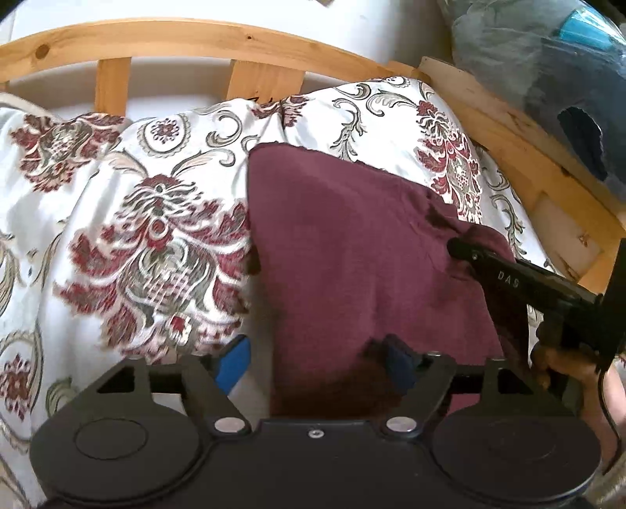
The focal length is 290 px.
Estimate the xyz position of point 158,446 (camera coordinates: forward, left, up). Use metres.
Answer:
(0.047, 0.034, -0.038)

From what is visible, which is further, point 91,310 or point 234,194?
point 234,194

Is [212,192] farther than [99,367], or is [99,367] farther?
[212,192]

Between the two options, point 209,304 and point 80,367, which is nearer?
point 80,367

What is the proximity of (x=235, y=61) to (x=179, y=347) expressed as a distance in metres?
0.366

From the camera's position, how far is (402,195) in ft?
0.833

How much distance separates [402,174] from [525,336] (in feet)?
0.711

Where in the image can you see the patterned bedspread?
[129, 219]

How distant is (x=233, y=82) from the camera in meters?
0.338

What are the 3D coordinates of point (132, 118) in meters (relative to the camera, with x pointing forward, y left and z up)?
(0.302, 0.251, 0.207)

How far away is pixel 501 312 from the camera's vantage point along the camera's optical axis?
20.6 centimetres

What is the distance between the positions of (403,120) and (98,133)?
1.266 ft

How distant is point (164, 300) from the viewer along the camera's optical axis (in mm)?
186

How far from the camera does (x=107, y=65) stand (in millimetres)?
221

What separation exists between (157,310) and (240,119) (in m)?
0.262

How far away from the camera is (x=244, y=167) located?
0.279 metres

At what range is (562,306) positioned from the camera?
15.5 cm

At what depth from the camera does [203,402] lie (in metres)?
0.069
